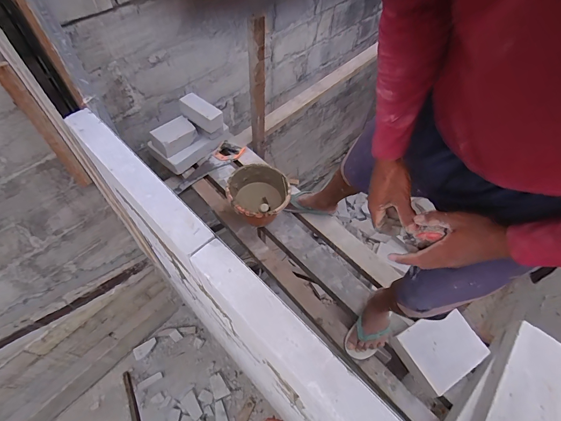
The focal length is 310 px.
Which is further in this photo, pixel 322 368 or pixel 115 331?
pixel 115 331

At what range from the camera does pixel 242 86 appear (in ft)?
5.988

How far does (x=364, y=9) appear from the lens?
2.301m

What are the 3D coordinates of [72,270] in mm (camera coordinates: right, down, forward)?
(-1121, 323, 1661)

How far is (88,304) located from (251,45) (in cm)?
182.7

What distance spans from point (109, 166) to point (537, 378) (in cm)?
136.4

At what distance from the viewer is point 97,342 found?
2.335 metres

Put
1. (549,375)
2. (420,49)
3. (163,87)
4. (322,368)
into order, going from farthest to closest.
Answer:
(163,87) > (549,375) > (322,368) > (420,49)

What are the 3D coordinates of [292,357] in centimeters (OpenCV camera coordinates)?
(2.1, 26.2, 54.8)

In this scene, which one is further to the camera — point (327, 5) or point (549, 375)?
point (327, 5)

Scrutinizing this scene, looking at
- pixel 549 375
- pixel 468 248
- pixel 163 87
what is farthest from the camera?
pixel 163 87

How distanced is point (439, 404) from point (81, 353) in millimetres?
2364

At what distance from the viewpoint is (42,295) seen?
160.2 cm

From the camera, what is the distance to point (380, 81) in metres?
0.457

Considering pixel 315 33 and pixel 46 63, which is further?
pixel 315 33

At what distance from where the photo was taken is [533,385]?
0.923 metres

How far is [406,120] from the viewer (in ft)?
1.540

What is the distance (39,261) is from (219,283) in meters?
1.345

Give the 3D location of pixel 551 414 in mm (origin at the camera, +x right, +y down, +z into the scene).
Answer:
(775, 584, 881)

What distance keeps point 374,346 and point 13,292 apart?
164.9 centimetres

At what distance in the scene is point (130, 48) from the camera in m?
1.219

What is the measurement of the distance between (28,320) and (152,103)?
4.426 ft

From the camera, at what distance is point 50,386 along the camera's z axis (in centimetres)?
218.1
